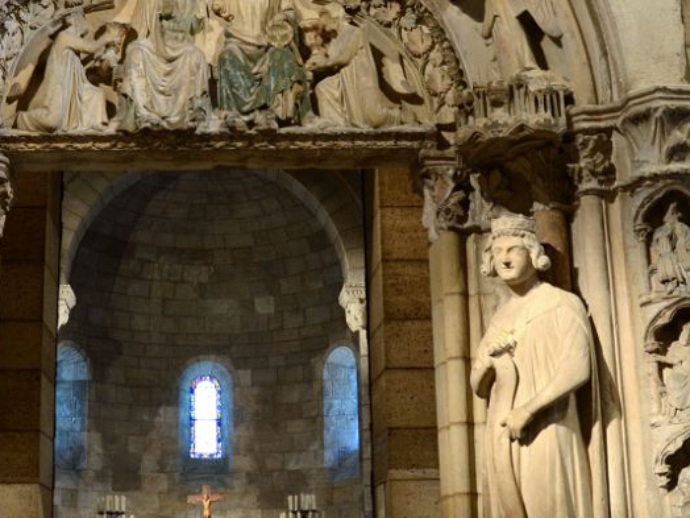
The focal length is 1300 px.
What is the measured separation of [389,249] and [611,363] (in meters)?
1.90

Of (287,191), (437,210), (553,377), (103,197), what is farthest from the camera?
(287,191)

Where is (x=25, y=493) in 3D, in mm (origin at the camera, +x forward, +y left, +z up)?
(6134, 1515, -1111)

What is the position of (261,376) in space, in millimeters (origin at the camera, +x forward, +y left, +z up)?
(14193, 917, -1275)

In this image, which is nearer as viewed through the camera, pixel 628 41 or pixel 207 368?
pixel 628 41

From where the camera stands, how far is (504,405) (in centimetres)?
471

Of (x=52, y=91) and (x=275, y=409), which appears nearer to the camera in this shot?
(x=52, y=91)

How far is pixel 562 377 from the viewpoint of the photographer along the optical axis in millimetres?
4572

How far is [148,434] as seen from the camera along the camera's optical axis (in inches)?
553

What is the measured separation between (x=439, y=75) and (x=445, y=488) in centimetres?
171

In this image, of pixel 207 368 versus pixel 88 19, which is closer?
pixel 88 19

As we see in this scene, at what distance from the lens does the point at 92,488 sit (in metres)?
13.6

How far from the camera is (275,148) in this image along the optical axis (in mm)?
5408

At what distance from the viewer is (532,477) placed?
4.61m

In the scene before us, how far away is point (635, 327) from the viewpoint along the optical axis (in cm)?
473

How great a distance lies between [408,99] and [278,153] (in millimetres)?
622

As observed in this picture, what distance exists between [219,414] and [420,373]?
829 centimetres

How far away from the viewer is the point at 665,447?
4.52 metres

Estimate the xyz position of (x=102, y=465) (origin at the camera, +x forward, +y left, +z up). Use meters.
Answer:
(13.81, 2.59, -2.20)

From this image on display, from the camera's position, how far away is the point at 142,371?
46.1ft

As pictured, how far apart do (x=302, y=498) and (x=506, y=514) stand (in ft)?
27.6

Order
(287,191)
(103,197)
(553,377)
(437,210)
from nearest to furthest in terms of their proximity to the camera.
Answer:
1. (553,377)
2. (437,210)
3. (103,197)
4. (287,191)

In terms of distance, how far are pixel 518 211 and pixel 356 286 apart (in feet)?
18.0
